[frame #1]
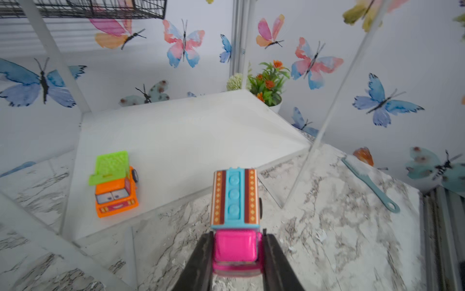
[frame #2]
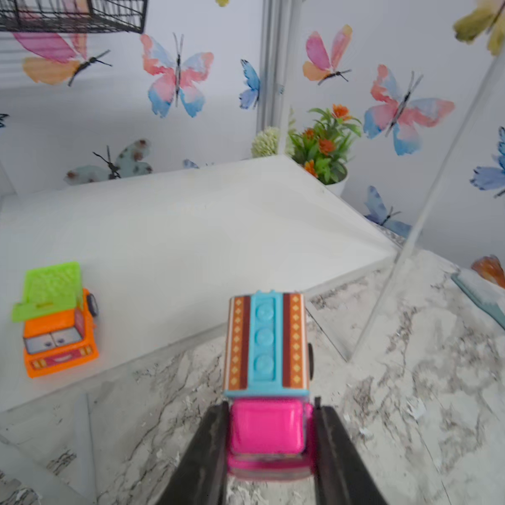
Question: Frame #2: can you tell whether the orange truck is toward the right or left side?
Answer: left

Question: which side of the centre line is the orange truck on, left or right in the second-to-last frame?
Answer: left

